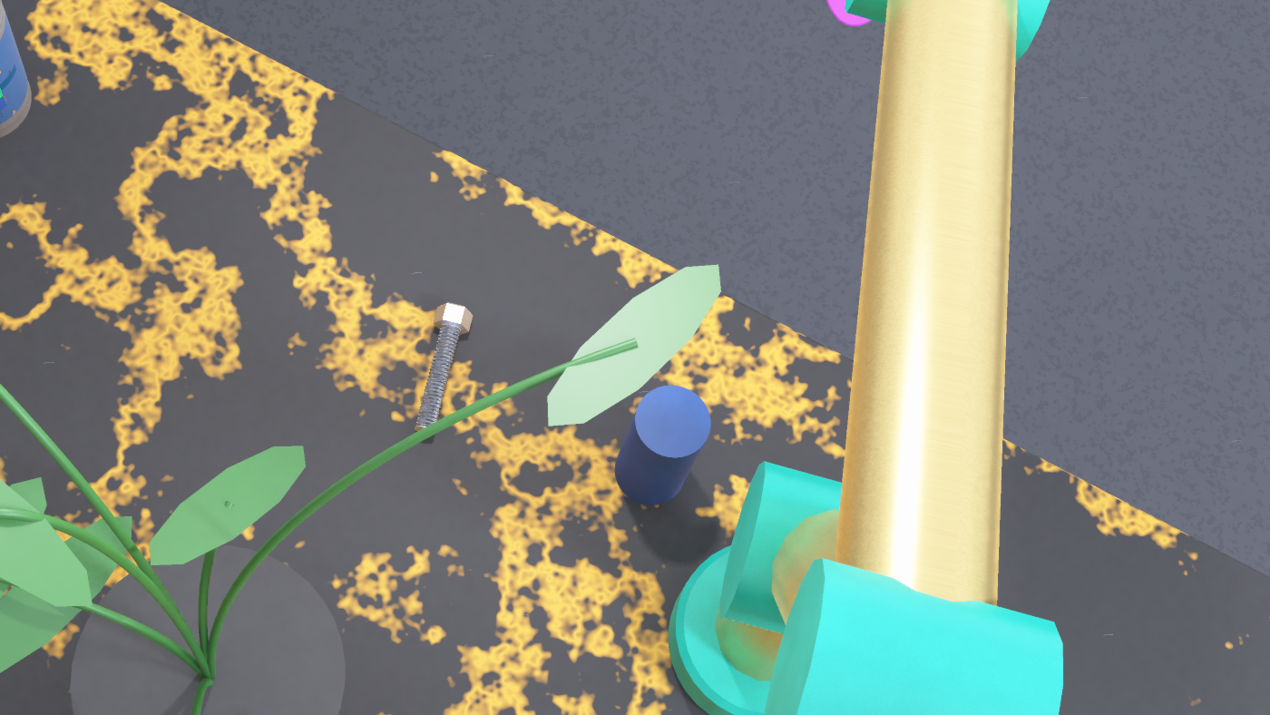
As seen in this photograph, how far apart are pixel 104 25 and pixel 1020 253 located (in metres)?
1.23

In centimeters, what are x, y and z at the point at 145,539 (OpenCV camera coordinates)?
(-27.2, 10.1, 104.5)

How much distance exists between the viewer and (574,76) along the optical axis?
83.52 inches

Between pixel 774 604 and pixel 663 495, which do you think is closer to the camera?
pixel 774 604

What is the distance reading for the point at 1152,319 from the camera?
2.11 metres

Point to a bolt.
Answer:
[438,376]

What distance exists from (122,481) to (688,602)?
324 millimetres

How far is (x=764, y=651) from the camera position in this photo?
0.97 m

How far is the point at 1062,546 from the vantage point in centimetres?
111.6

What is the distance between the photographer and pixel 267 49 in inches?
81.96

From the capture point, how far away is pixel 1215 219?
216.6 cm

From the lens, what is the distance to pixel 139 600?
91.6 centimetres

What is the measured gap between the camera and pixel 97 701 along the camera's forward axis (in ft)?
2.94

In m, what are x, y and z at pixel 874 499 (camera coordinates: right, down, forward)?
(0.087, 0.052, 0.683)

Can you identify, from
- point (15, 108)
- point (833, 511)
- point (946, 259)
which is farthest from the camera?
point (15, 108)

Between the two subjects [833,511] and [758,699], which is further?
[758,699]

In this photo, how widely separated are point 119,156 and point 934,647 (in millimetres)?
679

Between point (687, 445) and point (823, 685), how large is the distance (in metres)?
0.40
